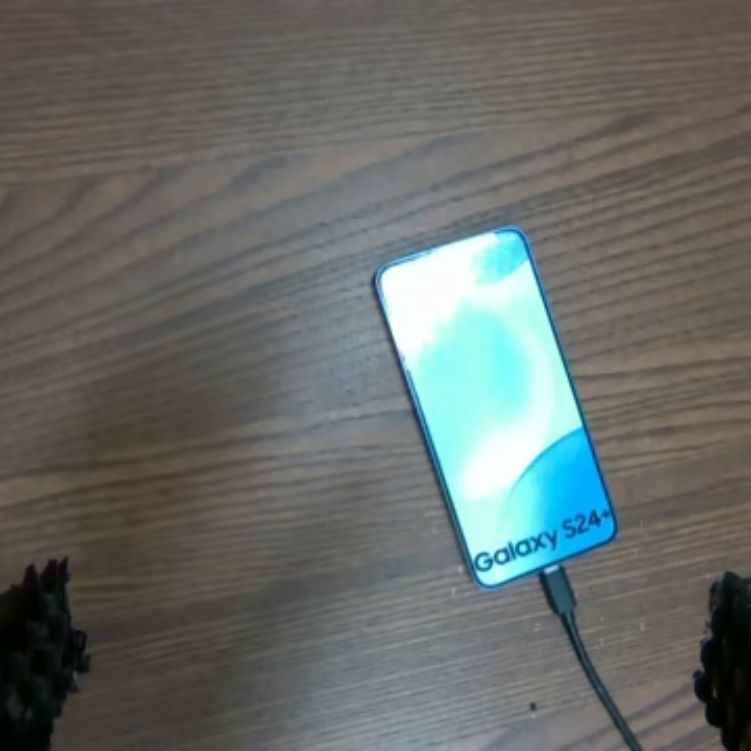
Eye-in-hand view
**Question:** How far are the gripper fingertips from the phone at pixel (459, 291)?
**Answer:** 9.2 in

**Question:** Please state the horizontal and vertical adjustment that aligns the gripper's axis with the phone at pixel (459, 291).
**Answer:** right by 1.2 in / down by 1.2 in

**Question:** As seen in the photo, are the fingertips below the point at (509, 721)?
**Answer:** no

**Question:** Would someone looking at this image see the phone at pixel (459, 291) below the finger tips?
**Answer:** no

